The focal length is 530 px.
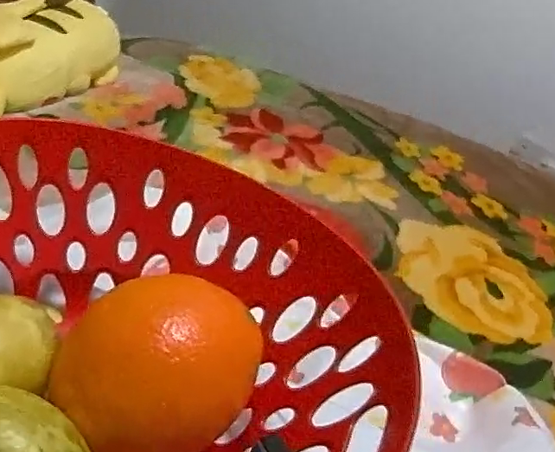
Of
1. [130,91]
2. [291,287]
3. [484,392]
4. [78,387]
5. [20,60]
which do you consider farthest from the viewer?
[130,91]

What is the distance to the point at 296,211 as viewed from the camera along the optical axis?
25.2 cm

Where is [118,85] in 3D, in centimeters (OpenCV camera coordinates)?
(-31.9, -30.3, 106.5)

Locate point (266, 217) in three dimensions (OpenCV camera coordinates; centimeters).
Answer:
(-0.5, -0.4, 26.0)

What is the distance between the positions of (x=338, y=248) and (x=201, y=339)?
75mm

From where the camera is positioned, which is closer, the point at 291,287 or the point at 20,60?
the point at 291,287

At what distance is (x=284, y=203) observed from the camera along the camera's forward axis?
0.839 ft

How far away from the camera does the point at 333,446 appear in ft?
0.575

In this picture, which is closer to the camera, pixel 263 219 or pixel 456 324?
pixel 263 219

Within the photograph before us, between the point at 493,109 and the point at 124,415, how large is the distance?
1972mm

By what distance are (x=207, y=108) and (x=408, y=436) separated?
1.034 m

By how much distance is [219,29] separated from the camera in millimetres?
2062

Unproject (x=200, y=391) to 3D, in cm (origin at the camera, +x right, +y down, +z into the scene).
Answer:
(-2.7, 6.0, 18.6)

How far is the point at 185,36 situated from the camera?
212.3cm

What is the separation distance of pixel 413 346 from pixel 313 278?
7.2 cm

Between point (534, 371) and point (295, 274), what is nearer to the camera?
point (295, 274)

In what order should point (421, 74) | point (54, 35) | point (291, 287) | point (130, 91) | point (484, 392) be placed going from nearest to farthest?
point (291, 287) < point (484, 392) < point (54, 35) < point (130, 91) < point (421, 74)

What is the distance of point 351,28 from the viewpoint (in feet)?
6.218

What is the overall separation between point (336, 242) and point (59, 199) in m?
0.153

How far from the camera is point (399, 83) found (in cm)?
194.9

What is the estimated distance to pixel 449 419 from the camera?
19.73 inches

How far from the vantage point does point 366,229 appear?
0.901m

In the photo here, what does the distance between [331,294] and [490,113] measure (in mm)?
1883
